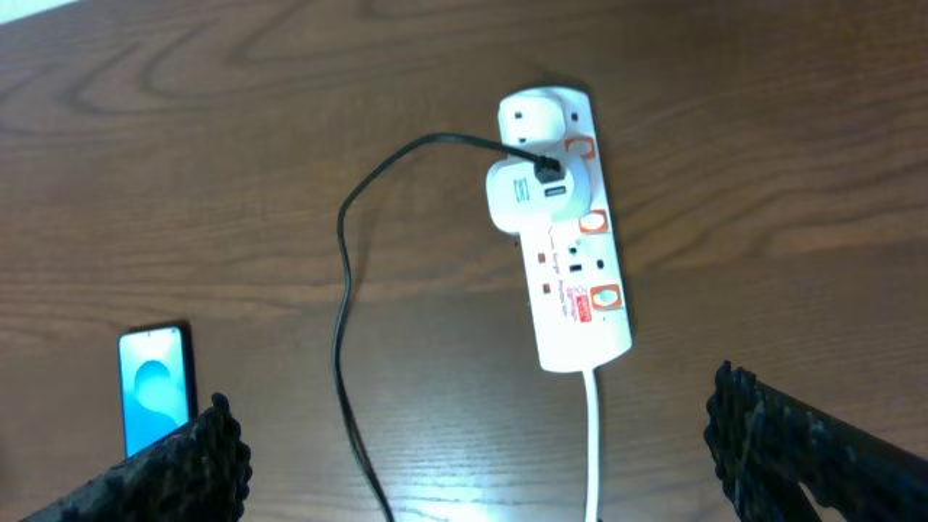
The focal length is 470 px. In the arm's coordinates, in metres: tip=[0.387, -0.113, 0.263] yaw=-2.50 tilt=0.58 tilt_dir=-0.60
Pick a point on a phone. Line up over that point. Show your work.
Phone: pixel (155, 350)
Where the gripper would land: (533, 346)
Gap right in the image ≈ -0.341 m
Gap up in the image ≈ -0.011 m
Image right, in the arm's axes = (cos(yaw), sin(yaw)) = (cos(-2.50), sin(-2.50)) = (-0.801, -0.598)
Image up, in the arm's axes = (-sin(yaw), cos(yaw)) = (0.598, -0.801)
Move = gap right * image right + gap up * image up = -0.341 * (-0.801, -0.598) + (-0.011) * (0.598, -0.801) = (0.267, 0.213) m
Goal = tip + move = (0.387, -0.113) + (0.267, 0.213) = (0.654, 0.100) m
Distance to move = sqrt(0.267^2 + 0.213^2) = 0.342 m
Already lined up (within 0.02 m)? 0.342 >= 0.02, so no
